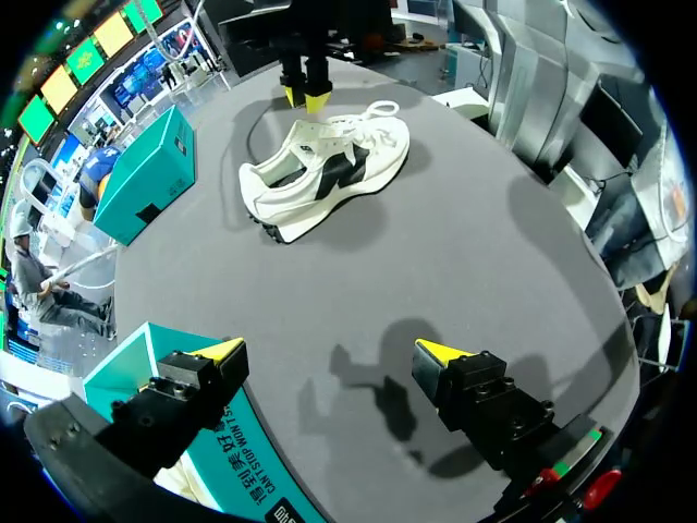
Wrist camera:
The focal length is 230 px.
Quick one: depth of the shoe at pixel <328, 175>?
About 286 mm.

Not the pixel distance, the real one: how far is point <491, 160> from the shoe at pixel <328, 175>?
About 309 mm.

How far from the camera would you say point <414, 233> is?
About 305 mm.

Give me the range from the camera to point <254, 351>.
About 282 mm.

